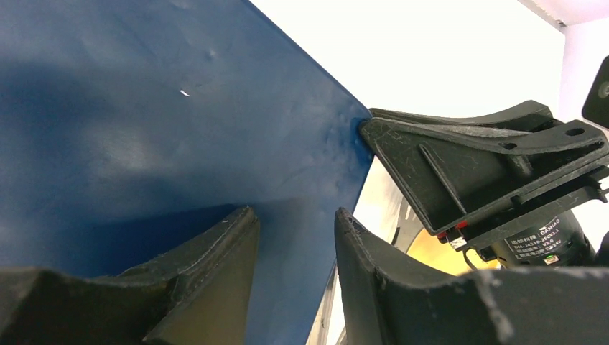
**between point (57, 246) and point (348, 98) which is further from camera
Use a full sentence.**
Of point (57, 246) and point (348, 98), the more distant from the viewpoint is point (348, 98).

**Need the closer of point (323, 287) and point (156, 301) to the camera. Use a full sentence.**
Of point (323, 287) and point (156, 301), the one in front from the camera's view is point (156, 301).

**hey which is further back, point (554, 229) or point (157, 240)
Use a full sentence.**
Out of point (554, 229) and point (157, 240), the one further from the camera is point (554, 229).

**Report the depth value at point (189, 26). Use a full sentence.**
Point (189, 26) sits 127 mm from the camera.

